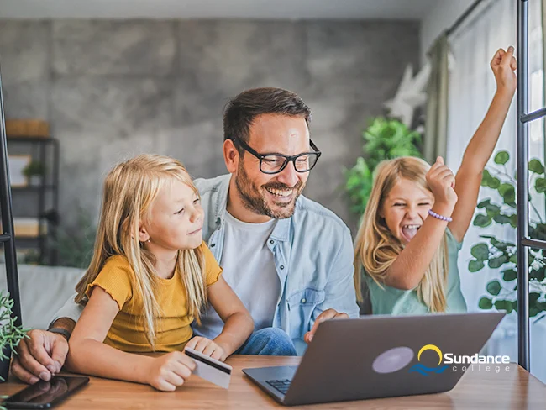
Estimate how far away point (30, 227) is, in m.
5.004
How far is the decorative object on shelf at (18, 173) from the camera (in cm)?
515.2
